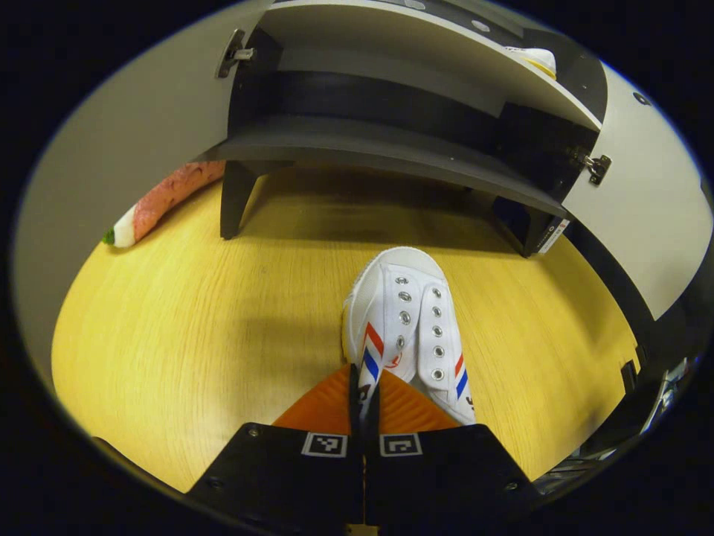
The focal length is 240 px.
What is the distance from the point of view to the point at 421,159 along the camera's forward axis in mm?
189

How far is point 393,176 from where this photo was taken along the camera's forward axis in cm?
43.4

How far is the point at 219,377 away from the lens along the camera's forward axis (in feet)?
0.47

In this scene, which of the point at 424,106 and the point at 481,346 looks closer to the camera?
the point at 481,346

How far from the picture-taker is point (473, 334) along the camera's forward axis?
21.5 cm

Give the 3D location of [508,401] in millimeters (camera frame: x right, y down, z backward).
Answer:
(147, 149, -161)

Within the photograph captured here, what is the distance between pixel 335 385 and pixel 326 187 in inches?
12.76

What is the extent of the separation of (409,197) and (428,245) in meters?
0.13

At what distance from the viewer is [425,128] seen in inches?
14.29

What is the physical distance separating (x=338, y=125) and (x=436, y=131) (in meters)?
0.23

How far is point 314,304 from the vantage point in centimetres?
20.7

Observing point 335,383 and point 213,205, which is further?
point 213,205

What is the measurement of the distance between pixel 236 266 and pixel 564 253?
0.64 metres

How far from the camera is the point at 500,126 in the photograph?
34.9cm

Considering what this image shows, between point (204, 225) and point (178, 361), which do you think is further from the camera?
point (204, 225)

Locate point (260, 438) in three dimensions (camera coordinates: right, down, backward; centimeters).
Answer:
(-3.5, 6.8, -5.8)

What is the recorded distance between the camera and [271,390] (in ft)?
0.48
